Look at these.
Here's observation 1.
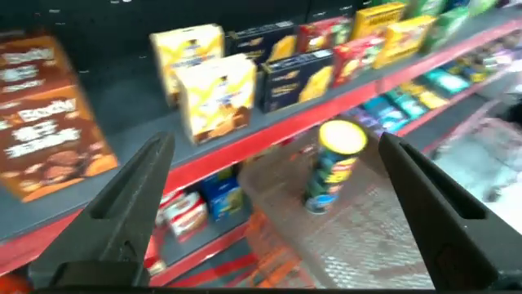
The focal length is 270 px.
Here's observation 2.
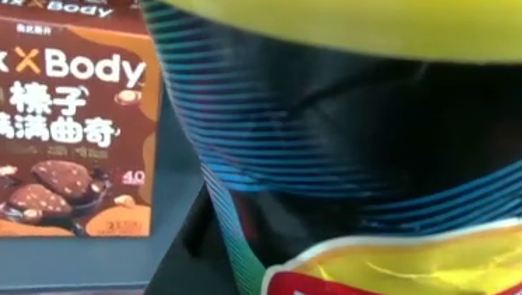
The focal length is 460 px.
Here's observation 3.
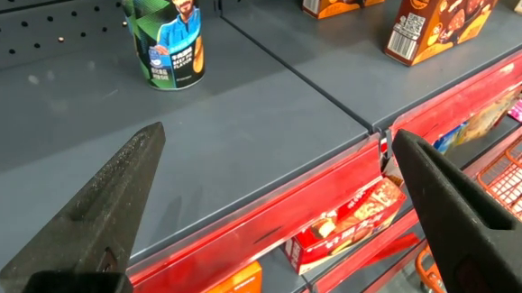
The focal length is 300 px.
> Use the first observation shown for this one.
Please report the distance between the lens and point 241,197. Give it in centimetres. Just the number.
80.3
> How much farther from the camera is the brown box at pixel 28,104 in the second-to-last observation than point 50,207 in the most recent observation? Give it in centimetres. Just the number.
8.1
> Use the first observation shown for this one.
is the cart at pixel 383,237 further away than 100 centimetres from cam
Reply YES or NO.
NO.
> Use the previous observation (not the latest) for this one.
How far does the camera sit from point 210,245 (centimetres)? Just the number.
9.2
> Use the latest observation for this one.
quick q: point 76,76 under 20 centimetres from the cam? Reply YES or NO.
NO.
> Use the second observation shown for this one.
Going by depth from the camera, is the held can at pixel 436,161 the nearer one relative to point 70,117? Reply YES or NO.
YES.
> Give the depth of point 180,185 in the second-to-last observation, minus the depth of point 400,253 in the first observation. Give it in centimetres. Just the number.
-10.7
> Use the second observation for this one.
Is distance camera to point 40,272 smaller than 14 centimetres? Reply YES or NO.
NO.
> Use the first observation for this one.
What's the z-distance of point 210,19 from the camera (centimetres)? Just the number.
61.3
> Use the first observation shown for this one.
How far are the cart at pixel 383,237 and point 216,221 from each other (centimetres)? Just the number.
46.6
